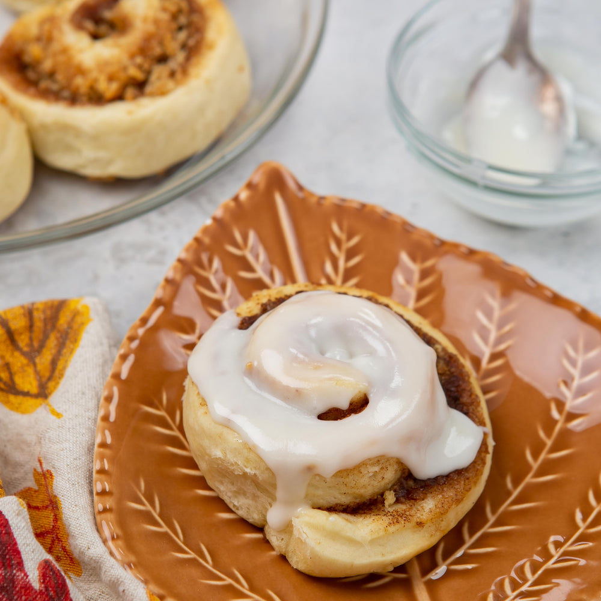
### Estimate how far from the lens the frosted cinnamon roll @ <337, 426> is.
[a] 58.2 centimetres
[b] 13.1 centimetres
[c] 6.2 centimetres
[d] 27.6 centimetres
[d] 27.6 centimetres

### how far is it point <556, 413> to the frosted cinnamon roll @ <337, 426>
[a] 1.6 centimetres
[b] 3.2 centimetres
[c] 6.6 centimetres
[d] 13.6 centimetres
[c] 6.6 centimetres

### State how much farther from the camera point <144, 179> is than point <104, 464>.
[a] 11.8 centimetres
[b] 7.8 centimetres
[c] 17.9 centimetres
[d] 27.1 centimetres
[a] 11.8 centimetres

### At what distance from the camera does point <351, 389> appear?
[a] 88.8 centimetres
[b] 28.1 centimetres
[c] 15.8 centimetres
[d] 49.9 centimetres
[b] 28.1 centimetres

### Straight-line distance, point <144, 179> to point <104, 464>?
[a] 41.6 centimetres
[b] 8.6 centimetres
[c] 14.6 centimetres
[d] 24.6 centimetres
[c] 14.6 centimetres

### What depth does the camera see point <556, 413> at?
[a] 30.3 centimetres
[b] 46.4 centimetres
[a] 30.3 centimetres

